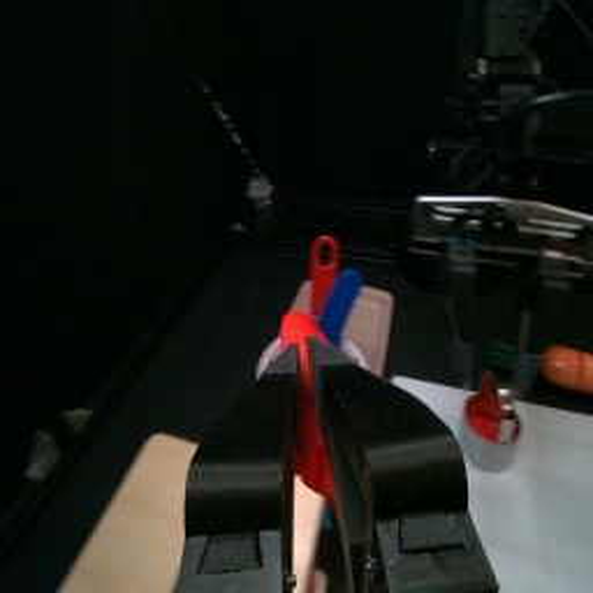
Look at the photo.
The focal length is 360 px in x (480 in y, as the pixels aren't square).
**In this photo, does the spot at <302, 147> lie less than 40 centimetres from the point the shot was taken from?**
No.

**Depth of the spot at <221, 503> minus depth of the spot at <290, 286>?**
-57.0 centimetres.

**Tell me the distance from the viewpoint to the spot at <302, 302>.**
59.1 centimetres.

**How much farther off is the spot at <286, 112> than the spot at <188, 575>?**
72.4 centimetres.

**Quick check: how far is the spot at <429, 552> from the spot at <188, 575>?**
4.4 centimetres.

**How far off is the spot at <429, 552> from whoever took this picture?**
6.6 centimetres.

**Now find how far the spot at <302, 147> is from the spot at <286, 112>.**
6.6 centimetres.

